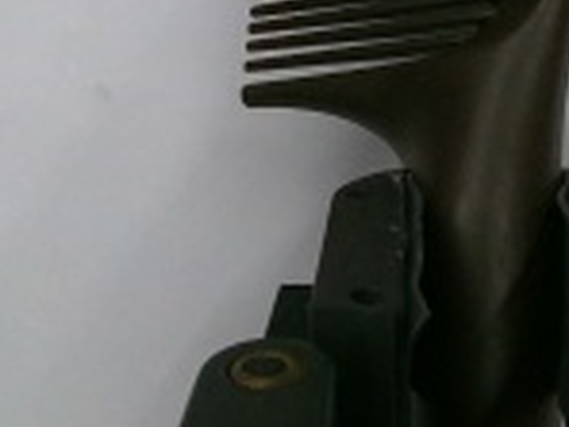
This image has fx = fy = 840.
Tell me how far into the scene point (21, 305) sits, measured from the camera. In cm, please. 15.2 centimetres
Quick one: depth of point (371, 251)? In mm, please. 88 millimetres
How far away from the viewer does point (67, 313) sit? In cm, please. 14.9 centimetres
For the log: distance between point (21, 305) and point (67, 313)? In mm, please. 8 millimetres
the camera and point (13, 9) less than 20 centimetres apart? yes
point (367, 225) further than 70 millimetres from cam yes
